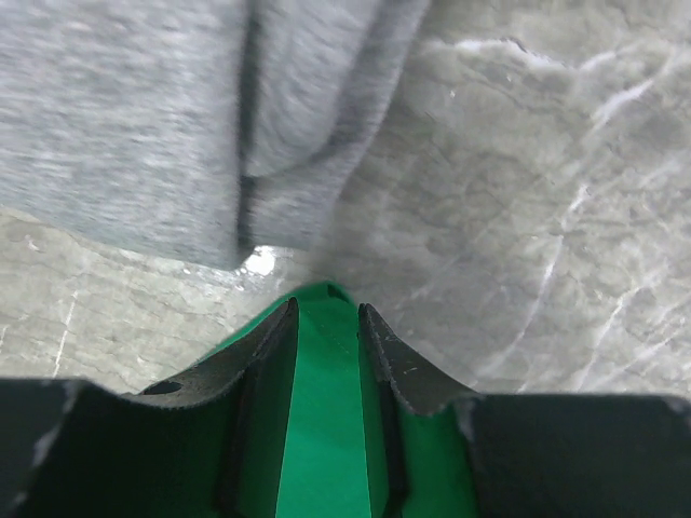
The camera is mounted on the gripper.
Q: Tell me the distance from the viewpoint to the point at (288, 161).
A: 9.0 centimeters.
Q: Find the depth of the point at (632, 353).
A: 17.3 centimeters.
Q: Tell me the distance from the camera to the point at (337, 178).
A: 10.5 centimeters.
Q: Is the point at (364, 57) at less than 4 centimeters from the camera? (yes/no)
A: No.
